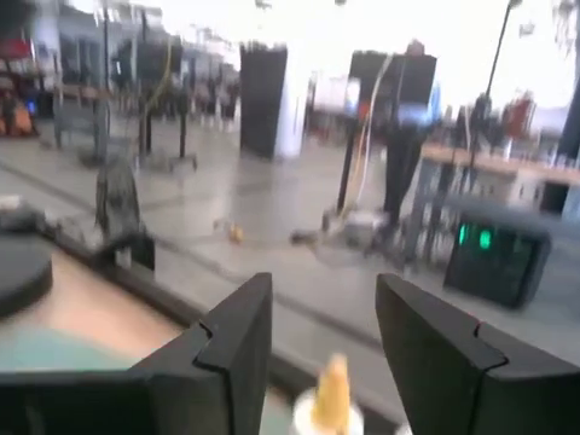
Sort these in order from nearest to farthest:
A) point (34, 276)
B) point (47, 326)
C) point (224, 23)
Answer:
point (47, 326)
point (34, 276)
point (224, 23)

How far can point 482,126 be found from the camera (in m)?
2.792

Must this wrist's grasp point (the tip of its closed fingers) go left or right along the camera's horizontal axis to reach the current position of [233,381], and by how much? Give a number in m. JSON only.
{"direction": "left", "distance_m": 0.019}

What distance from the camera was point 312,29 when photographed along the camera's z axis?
413.0 cm

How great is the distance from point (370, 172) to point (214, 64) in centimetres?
252.6

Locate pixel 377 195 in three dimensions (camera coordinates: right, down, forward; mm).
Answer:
(789, -202, 3555)

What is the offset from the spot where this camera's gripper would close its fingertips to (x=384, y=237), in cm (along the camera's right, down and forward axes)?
(75.4, 14.2, 306.8)

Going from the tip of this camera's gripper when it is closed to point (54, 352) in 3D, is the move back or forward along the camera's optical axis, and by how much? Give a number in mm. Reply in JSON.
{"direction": "forward", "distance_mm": 111}

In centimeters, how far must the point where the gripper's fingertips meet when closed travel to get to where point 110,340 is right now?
28.2

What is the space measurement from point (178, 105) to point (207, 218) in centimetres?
224.8

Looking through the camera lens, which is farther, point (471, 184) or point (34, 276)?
point (471, 184)

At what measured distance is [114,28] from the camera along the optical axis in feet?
15.141

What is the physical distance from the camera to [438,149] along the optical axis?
2.648 m

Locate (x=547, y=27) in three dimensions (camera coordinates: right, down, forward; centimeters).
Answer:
(185.8, -137.2, 282.0)

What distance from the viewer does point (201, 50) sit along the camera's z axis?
4.688 meters

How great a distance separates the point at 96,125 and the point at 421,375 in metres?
5.526

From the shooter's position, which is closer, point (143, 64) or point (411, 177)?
point (411, 177)

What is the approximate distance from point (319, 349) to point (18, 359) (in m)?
1.636

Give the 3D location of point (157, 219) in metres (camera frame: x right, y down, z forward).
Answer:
(-1.042, 0.014, 3.082)

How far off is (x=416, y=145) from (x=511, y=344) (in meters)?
3.128

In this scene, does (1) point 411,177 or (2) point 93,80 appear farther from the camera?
(2) point 93,80

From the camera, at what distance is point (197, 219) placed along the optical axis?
3.189 meters

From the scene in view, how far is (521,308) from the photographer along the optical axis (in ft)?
7.626

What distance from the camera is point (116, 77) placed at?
475.4 cm

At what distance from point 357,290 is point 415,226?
80.3 cm

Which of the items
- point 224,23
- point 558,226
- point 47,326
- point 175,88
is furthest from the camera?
point 175,88

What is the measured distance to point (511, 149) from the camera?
2.666 metres
